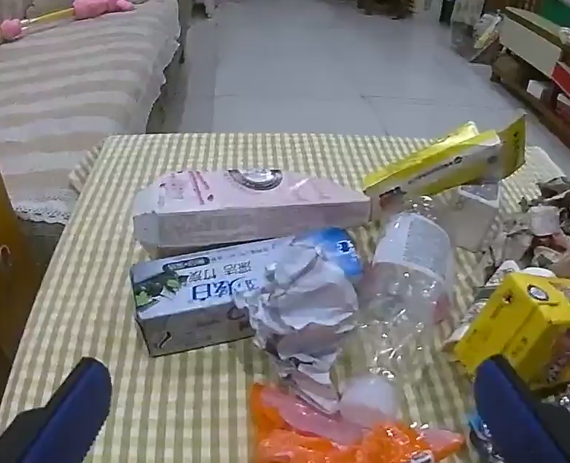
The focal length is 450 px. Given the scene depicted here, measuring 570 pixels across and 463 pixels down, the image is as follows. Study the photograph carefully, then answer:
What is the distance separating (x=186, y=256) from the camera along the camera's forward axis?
0.941 ft

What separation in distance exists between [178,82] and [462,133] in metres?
1.656

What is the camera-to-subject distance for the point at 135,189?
0.411 metres

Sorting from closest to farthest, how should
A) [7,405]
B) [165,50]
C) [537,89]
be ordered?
[7,405] < [165,50] < [537,89]

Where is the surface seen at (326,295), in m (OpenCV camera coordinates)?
(0.021, 0.032, 0.224)

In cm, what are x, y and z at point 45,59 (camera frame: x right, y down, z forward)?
(-57.7, -41.2, 90.7)

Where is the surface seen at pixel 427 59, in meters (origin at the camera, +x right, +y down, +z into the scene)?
(0.778, -0.948, 2.245)

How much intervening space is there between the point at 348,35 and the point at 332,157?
7.649ft

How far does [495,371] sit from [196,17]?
3.113 metres

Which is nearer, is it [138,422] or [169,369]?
[138,422]

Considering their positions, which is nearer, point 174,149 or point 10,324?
point 10,324

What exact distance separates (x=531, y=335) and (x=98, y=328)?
0.869 feet

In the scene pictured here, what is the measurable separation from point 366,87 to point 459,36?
3.603 ft

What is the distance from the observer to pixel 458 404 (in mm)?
252

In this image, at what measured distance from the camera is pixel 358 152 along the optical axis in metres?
0.485

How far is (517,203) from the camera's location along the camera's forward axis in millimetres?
428

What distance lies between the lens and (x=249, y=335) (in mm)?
289

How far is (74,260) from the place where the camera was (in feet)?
1.091

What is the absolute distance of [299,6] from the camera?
310.0cm

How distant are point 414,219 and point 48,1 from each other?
1.550 meters

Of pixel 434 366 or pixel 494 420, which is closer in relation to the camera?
pixel 494 420

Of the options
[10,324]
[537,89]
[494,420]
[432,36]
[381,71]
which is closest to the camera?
[494,420]

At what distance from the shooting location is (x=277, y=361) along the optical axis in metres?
0.240
